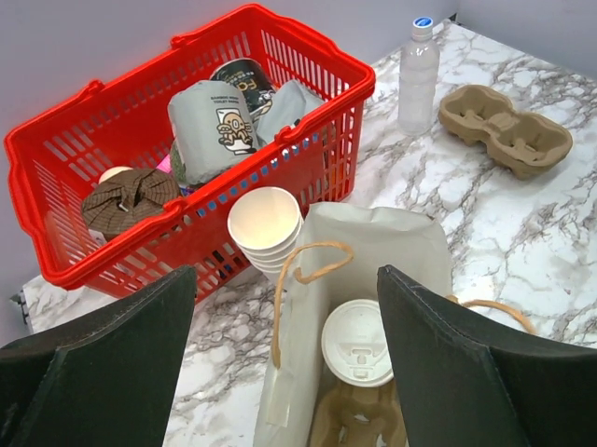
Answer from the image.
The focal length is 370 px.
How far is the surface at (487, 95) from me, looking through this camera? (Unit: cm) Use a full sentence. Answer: From the viewpoint of this photo, the surface at (487, 95) is 64.9 cm away.
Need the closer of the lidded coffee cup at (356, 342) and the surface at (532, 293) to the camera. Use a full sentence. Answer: Looking at the lidded coffee cup at (356, 342) and the surface at (532, 293), what sits nearer the lens is the lidded coffee cup at (356, 342).
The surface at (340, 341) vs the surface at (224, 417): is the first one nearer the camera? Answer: yes
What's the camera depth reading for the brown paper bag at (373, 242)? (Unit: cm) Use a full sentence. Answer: From where the picture was taken, the brown paper bag at (373, 242) is about 34.1 cm away.
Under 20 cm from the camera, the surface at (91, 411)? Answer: yes
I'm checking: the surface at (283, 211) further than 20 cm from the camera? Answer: yes
